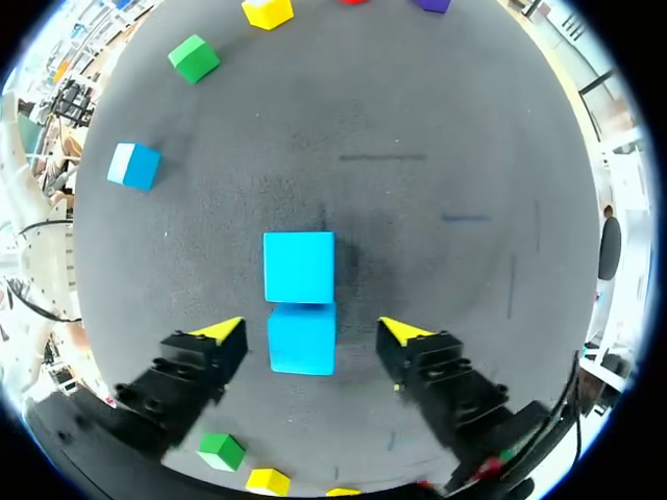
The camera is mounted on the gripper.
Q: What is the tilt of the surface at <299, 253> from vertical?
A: about 89°
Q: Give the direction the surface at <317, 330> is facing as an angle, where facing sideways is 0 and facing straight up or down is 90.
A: about 88°
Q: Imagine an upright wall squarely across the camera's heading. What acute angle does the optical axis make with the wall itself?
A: about 4°
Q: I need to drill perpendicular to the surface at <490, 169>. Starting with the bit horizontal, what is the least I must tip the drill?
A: about 90°
